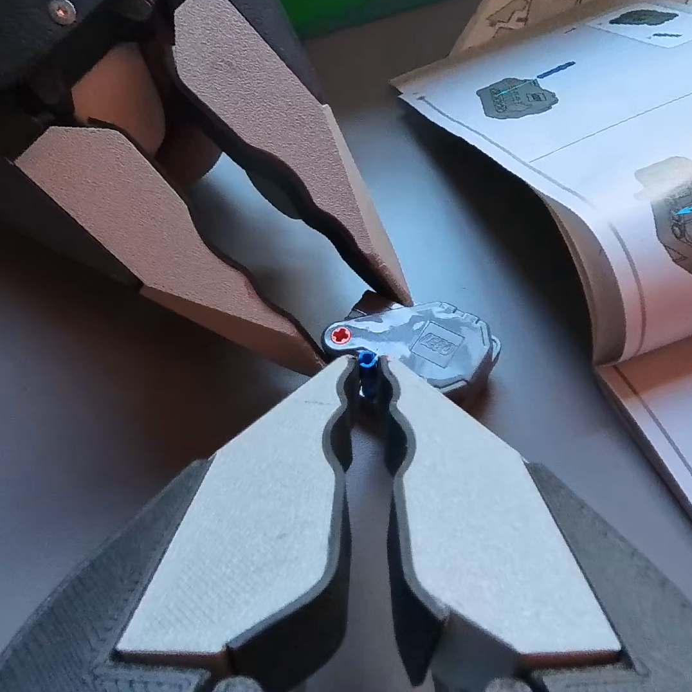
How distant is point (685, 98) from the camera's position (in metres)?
0.18

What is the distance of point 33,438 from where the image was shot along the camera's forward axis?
0.19 meters

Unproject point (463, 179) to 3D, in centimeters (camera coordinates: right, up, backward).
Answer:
(5.0, 6.7, -22.5)

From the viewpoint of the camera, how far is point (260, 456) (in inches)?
3.78

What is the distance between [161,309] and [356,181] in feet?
0.33

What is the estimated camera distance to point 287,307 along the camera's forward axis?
20.6 cm

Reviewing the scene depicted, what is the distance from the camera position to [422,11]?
0.29 metres

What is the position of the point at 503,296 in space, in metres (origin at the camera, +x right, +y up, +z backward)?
(0.059, 0.017, -0.192)

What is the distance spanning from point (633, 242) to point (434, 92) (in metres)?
0.13

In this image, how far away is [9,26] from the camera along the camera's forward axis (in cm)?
13.7

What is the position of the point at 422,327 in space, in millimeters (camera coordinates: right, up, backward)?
(24, 4, -163)

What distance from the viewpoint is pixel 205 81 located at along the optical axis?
15.0 centimetres

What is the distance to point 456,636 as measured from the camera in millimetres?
62

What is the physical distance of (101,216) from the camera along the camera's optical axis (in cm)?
14.5
